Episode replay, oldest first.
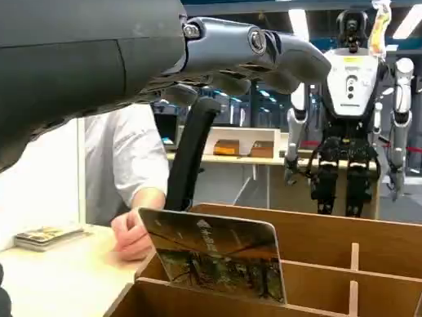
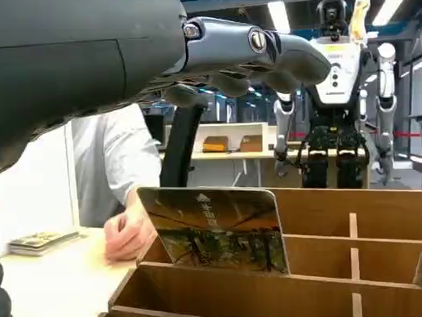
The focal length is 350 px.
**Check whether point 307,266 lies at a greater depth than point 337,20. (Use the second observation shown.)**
no

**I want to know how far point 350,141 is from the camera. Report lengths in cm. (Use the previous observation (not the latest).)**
193.1 cm

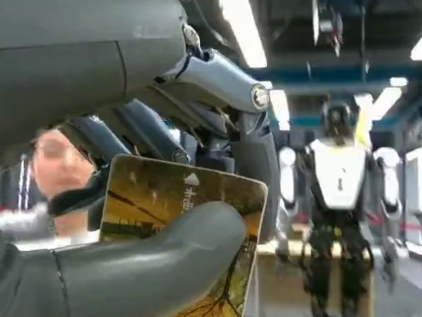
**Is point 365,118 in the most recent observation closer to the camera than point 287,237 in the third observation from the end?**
no

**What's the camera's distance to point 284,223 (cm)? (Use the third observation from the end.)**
20.2 cm

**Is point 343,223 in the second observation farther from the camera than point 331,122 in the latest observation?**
no

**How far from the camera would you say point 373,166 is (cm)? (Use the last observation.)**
177.8 cm

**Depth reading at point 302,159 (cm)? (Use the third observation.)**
187.5 cm

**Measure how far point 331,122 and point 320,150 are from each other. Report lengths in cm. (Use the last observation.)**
15.9 cm

